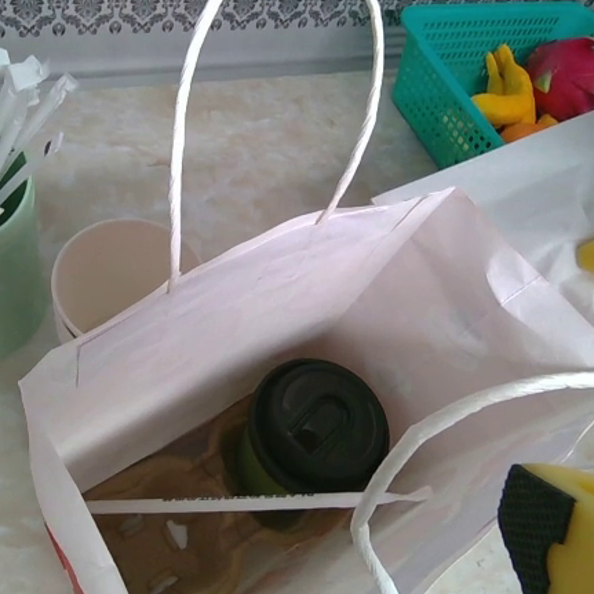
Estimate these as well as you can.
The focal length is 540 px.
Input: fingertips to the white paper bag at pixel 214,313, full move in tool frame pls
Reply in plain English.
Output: Measured from the fingertips in the end effector's frame, the white paper bag at pixel 214,313 lies 0.9 centimetres left, 4.0 centimetres down and 13.7 centimetres forward.
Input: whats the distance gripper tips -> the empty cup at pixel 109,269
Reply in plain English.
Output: Distance from the fingertips to the empty cup at pixel 109,269: 27.2 centimetres.
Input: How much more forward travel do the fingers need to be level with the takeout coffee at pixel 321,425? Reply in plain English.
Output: The remaining forward travel before the fingers are even with the takeout coffee at pixel 321,425 is 18.5 centimetres.
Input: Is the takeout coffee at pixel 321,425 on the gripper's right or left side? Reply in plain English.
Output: With respect to the fingers, the takeout coffee at pixel 321,425 is located on the right.
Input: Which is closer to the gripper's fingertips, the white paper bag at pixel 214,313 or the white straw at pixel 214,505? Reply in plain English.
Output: The hand is nearer to either the white paper bag at pixel 214,313 or the white straw at pixel 214,505, and that one is the white paper bag.
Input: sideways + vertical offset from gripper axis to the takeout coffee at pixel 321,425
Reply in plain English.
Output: The in-plane displacement from the gripper axis to the takeout coffee at pixel 321,425 amounts to 5.2 centimetres right and 14.1 centimetres down.
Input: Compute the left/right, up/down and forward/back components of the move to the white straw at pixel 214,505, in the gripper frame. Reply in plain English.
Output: In the end effector's frame, the offset from the fingertips to the white straw at pixel 214,505 is 1.4 centimetres left, 22.7 centimetres down and 20.2 centimetres forward.
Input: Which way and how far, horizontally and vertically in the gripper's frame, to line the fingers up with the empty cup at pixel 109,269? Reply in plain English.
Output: The alignment correction needed for the empty cup at pixel 109,269 in the gripper's frame is 8.1 centimetres left and 7.0 centimetres down.
